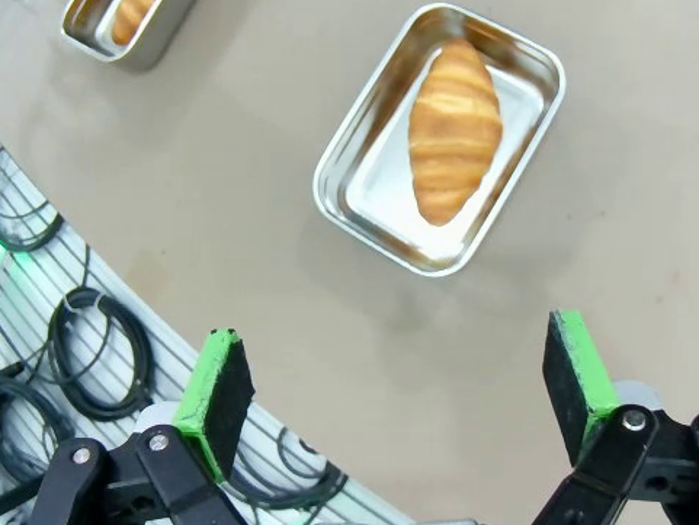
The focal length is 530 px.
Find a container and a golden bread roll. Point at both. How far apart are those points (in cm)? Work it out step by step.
Container: at (362, 183), depth: about 43.0 cm
Golden bread roll: at (455, 125), depth: about 37.1 cm
Gap across the image: about 7.9 cm
Depth gap = 43.0 - 37.1 = 5.9 cm
Total distance = sqrt(gap across the image^2 + depth gap^2) = sqrt(7.9^2 + 5.9^2) = 9.9 cm
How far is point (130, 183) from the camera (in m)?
0.478
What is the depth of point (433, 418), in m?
0.402
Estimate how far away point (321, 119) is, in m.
0.444
